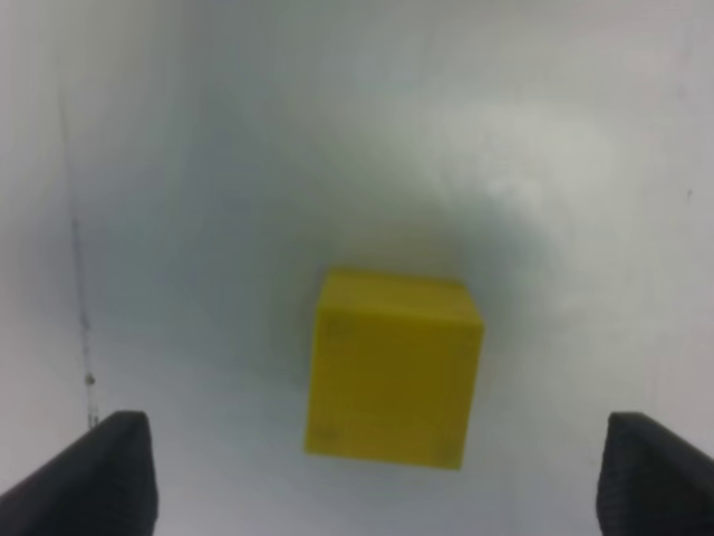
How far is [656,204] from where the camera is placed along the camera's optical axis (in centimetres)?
18.7

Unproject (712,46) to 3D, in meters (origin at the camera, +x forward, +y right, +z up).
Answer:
(0.173, 0.090, 0.055)

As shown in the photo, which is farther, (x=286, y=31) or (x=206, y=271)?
(x=206, y=271)

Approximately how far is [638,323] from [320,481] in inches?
4.38

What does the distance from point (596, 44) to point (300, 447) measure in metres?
0.147

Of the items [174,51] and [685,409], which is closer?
[174,51]

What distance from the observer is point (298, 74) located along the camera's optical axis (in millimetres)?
183

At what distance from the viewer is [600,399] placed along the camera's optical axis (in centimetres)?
20.7

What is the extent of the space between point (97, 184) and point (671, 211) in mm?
161

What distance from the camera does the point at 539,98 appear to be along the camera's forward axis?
181 mm

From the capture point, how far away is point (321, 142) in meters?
0.189

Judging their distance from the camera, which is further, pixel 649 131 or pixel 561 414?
pixel 561 414

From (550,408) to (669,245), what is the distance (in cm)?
6.0

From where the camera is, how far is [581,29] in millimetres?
174

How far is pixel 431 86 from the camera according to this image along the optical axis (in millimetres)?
181

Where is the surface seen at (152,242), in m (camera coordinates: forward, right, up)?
(0.202, -0.060, 0.006)

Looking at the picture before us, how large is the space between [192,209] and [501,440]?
0.118 metres

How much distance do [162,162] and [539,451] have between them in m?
0.144

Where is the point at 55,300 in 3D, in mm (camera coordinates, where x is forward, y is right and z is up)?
(211, -93, -11)

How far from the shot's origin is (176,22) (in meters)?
0.181

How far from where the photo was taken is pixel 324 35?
0.589 ft
